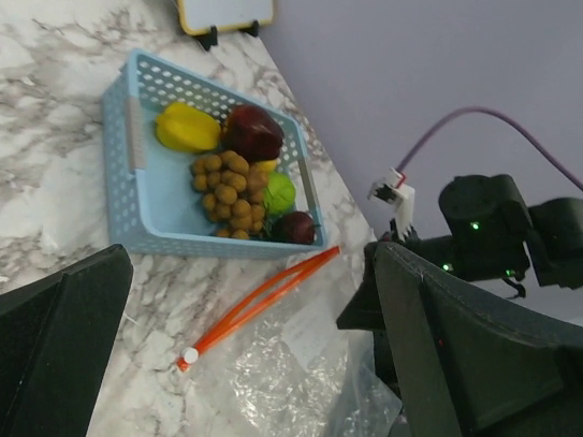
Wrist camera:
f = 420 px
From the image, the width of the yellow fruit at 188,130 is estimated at 6 cm.
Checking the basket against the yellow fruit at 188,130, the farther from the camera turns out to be the yellow fruit.
